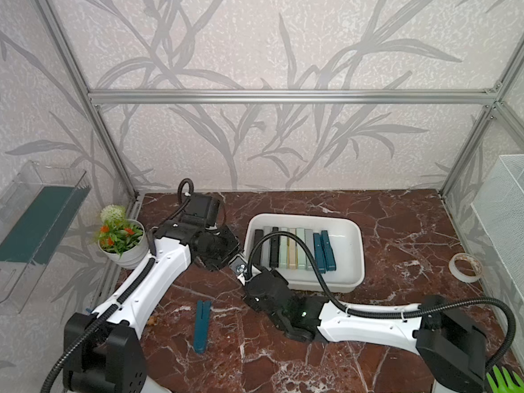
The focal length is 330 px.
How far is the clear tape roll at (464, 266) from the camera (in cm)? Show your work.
Opposite edges: (450, 258), (479, 275)
Physical size ≈ 9.9 cm
Size in pixels = √((479 − 450)² + (275 − 258)²) = 34 px
Distance = focal length × physical size ÷ size in pixels = 330 × 9.9 ÷ 34 = 96.1 cm
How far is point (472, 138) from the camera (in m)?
1.068
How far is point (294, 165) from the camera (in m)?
1.184
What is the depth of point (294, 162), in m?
1.175
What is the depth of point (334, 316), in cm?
57.4
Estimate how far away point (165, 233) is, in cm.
59.1
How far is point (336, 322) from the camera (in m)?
0.566
